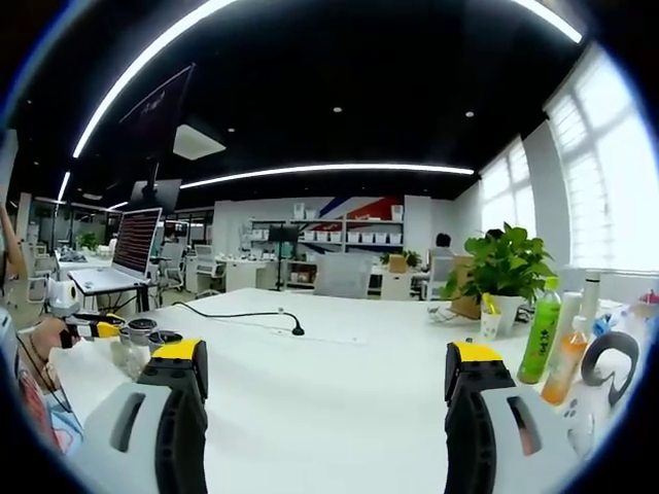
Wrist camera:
Question: Find the depth of point x=200, y=296. [m] Just the number.
Answer: 3.35

Question: Find the depth of point x=255, y=409. [m] Just the number.
Answer: 0.25

Question: Find the depth of point x=409, y=291. [m] Just the number.
Answer: 2.78

Question: Find the depth of point x=356, y=241. [m] Just the number.
Answer: 5.12

Question: Find the depth of point x=288, y=238. [m] Just the number.
Answer: 3.94

Question: Find the depth of point x=306, y=251. [m] Just the number.
Answer: 5.46

Question: distance camera point x=445, y=271
[m] Just the number.
Answer: 2.17

Question: What is the direct line distance between point x=356, y=241 and point x=255, y=409, in m? Just the number.
Answer: 4.95

